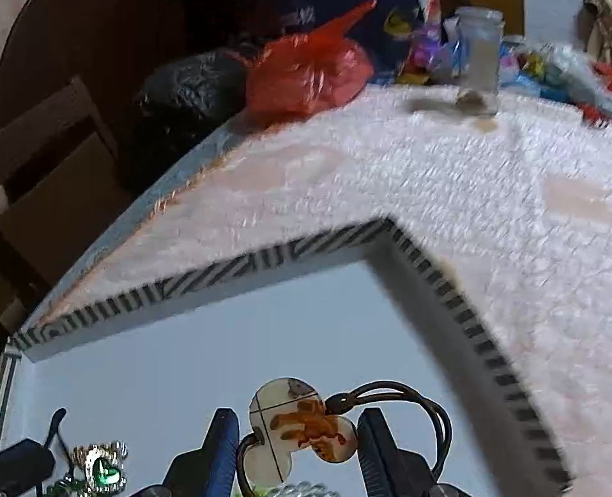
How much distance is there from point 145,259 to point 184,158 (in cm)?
26.7

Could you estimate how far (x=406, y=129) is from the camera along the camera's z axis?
53.2 centimetres

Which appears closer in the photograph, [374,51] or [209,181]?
[209,181]

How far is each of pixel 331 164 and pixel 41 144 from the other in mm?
599

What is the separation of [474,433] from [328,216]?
9.48 inches

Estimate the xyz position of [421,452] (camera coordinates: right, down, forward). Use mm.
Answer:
(64, 108, 186)

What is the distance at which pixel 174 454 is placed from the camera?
20.1 centimetres

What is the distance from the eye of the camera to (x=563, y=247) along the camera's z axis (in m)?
0.306

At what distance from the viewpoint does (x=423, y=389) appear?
8.54 inches

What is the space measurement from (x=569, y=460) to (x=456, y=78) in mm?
677

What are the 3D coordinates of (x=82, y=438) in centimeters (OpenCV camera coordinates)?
(-15.4, 12.3, 21.3)

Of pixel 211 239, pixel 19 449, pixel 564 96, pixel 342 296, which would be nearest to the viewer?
pixel 19 449

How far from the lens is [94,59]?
85.8cm

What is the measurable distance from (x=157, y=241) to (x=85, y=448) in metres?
0.230

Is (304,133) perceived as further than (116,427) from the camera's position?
Yes

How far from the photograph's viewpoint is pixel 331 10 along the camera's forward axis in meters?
0.684

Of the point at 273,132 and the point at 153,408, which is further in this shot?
the point at 273,132

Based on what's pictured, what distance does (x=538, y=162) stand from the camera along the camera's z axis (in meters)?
0.434

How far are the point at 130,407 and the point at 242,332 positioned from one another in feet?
0.315

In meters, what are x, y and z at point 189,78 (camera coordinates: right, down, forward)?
(-0.242, -0.375, 0.770)

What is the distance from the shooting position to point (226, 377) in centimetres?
24.3

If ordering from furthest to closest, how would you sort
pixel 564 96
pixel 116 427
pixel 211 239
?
pixel 564 96 > pixel 211 239 > pixel 116 427

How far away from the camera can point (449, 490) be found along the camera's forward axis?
70mm
